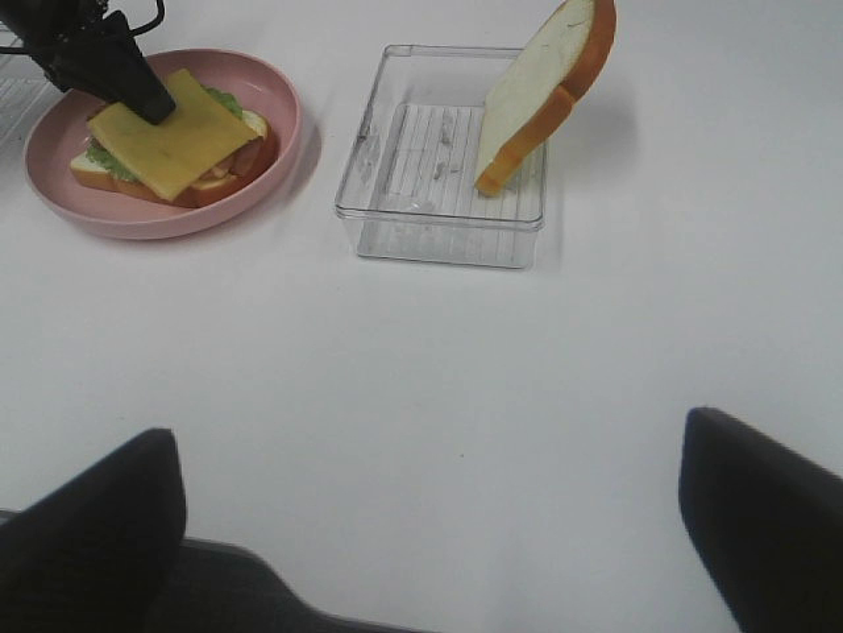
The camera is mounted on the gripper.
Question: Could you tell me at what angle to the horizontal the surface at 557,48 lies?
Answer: 57 degrees

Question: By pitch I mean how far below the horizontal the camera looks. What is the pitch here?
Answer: 54 degrees

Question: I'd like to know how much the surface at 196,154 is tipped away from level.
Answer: 5 degrees

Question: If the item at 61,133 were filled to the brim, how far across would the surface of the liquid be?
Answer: 0.194 metres

